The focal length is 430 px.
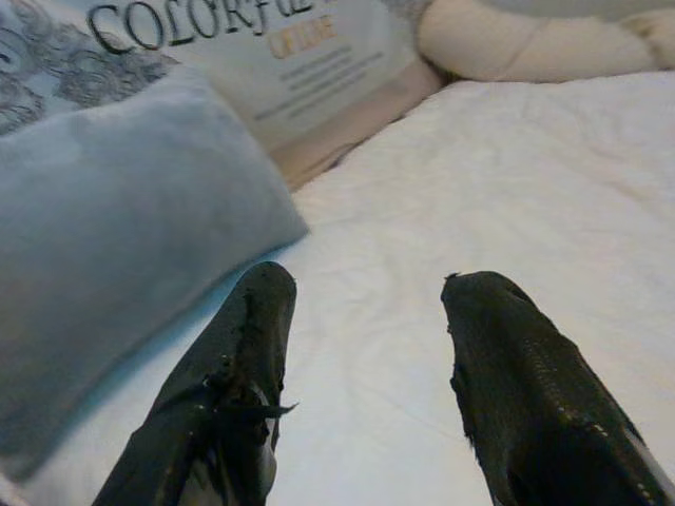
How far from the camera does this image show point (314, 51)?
0.794 metres

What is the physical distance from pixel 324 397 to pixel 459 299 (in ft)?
0.862

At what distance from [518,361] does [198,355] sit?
51 millimetres

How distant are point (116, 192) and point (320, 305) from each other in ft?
0.718

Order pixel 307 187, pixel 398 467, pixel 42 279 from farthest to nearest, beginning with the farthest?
pixel 307 187
pixel 42 279
pixel 398 467

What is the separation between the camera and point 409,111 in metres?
0.967

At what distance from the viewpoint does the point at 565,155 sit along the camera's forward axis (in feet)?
2.048

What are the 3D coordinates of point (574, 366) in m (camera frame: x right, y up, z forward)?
(0.036, -0.017, 0.064)

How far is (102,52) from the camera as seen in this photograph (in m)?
0.521

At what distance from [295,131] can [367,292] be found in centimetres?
43.5

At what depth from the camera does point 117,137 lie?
41.7cm

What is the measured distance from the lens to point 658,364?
313 mm

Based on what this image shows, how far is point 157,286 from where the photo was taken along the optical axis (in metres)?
0.422

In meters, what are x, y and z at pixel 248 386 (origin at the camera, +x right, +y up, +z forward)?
(-0.014, -0.021, 0.068)

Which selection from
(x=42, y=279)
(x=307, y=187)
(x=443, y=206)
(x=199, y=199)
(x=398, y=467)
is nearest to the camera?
(x=398, y=467)

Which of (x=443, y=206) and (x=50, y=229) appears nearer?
(x=50, y=229)

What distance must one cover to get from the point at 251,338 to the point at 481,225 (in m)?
0.481

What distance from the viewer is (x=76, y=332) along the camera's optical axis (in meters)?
0.374

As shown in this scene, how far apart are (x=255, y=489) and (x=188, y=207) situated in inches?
15.72

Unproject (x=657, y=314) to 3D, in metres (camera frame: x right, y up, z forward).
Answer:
(0.264, -0.052, 0.351)

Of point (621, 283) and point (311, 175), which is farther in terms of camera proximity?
point (311, 175)

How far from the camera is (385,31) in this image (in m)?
0.946

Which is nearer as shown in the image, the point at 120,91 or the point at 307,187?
the point at 120,91
